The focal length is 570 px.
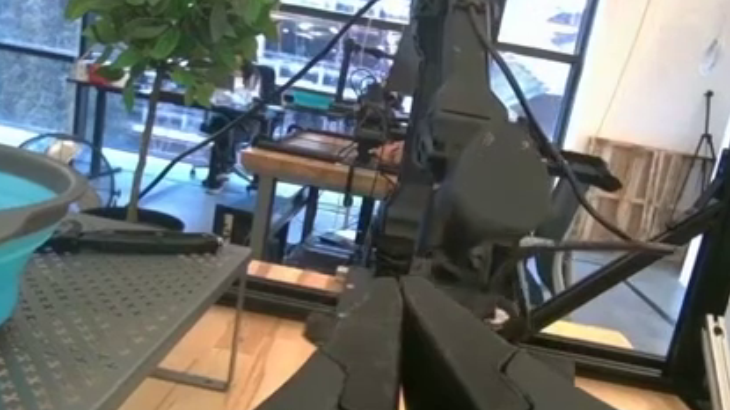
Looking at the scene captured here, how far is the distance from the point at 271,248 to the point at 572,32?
10.634ft

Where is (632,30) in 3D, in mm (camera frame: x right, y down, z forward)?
(1999, -1303, 4276)

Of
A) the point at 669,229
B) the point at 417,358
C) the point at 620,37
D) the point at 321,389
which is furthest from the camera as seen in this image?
the point at 620,37

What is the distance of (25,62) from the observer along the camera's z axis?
4.541 m

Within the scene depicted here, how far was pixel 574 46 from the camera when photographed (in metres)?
4.426

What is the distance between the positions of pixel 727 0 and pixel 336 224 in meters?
3.301

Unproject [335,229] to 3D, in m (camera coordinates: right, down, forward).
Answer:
(-0.176, 0.143, 3.315)

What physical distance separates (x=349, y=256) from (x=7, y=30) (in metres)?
3.638

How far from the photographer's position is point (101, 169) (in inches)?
135.79

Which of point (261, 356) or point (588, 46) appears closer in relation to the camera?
point (261, 356)

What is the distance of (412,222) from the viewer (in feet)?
2.160

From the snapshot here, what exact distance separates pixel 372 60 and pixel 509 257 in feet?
10.252

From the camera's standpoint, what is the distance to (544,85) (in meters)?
4.502

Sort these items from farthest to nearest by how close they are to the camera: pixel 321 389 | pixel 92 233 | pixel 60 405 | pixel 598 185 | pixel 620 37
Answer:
pixel 620 37 → pixel 598 185 → pixel 92 233 → pixel 60 405 → pixel 321 389

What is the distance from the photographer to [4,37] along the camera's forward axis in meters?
4.516

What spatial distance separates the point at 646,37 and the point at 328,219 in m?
2.822

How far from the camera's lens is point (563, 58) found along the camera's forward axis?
14.608 feet

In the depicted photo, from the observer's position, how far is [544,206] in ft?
1.168

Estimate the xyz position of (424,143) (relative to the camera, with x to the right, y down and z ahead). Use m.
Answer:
(0.046, -0.048, 0.443)

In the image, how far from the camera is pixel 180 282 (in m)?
0.403

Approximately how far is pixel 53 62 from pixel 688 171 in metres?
5.091

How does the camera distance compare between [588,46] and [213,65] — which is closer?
[213,65]

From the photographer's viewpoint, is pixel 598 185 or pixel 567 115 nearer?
pixel 598 185
